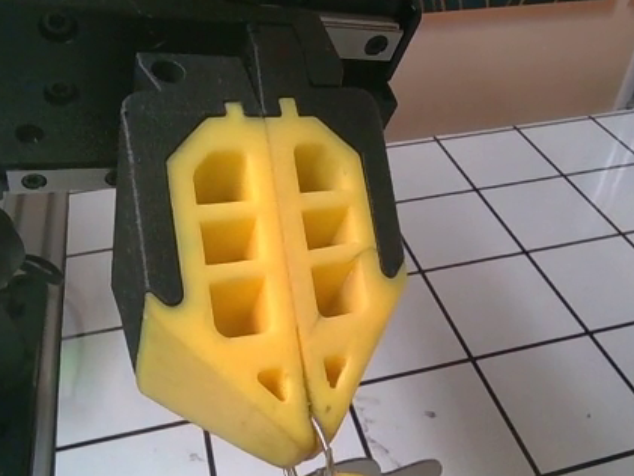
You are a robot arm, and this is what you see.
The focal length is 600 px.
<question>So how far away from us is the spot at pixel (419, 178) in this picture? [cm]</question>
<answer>Approximately 62.5 centimeters</answer>
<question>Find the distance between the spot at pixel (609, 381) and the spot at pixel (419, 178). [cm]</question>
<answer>Approximately 28.1 centimeters</answer>
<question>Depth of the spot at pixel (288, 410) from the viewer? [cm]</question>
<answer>Approximately 10.2 centimeters</answer>
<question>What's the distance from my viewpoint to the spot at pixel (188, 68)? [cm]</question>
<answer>Approximately 12.0 centimeters</answer>
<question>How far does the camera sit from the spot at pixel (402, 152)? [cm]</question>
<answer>Approximately 66.4 centimeters</answer>
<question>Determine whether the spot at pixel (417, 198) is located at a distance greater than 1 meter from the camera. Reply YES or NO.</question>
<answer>NO</answer>
